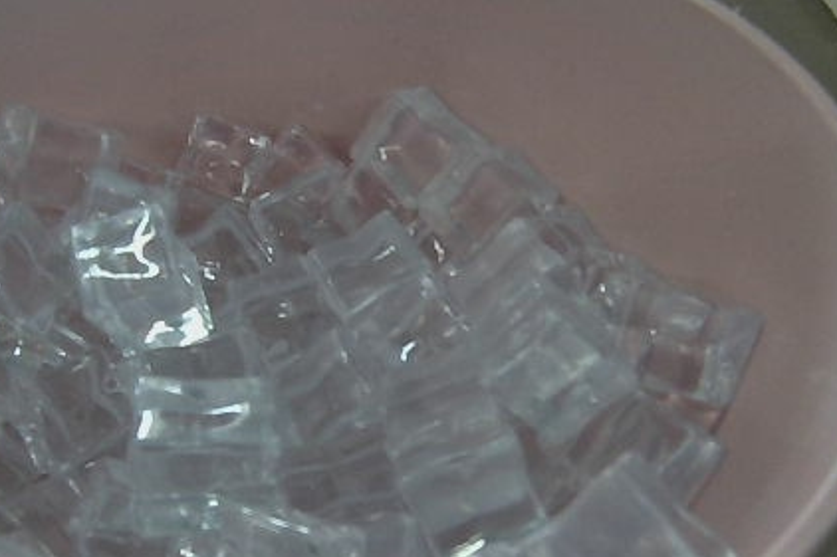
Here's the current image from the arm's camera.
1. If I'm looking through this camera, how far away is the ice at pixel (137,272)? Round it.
approximately 0.19 metres
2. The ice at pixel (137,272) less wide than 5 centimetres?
yes
